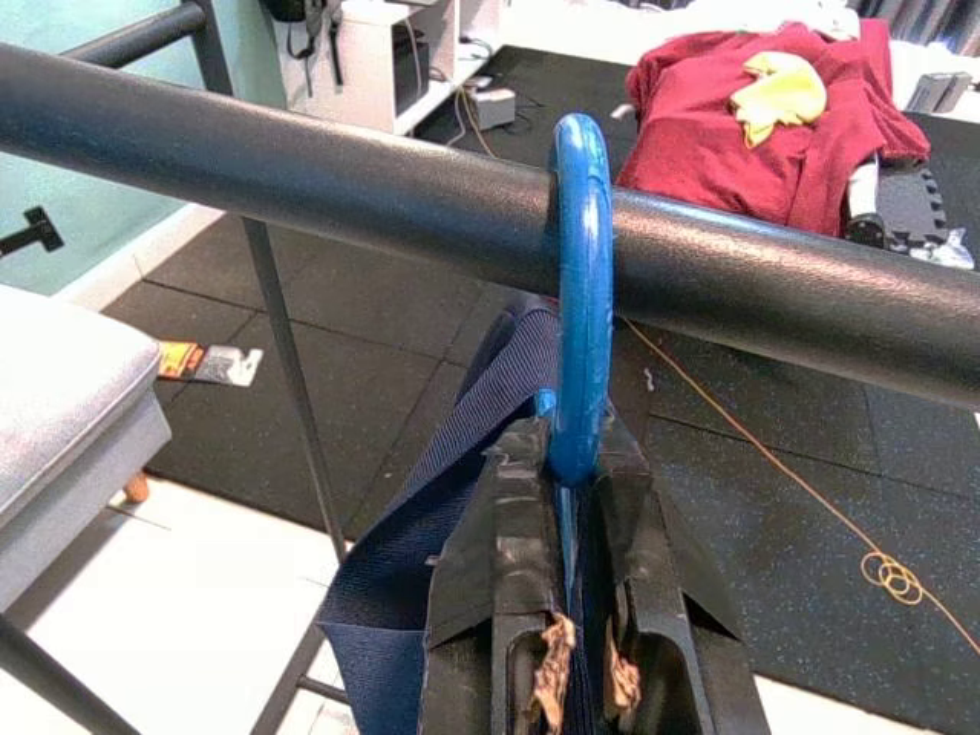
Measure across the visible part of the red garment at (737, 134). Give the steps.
Real size ~ 55.2 cm
Opposite edges: (638, 141), (911, 123)
Size in the image = sqrt((911 - 638)**2 + (141 - 123)**2) = 274 px
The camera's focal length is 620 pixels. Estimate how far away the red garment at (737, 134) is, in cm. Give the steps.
Depth = focal length * real size / size in the image = 620 * 55.2 / 274 = 124.9 cm
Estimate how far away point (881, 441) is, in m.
1.241
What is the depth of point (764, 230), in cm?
10.4
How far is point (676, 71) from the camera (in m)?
1.330
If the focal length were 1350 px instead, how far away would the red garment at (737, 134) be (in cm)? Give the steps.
Depth = focal length * real size / size in the image = 1350 * 55.2 / 274 = 272.0 cm
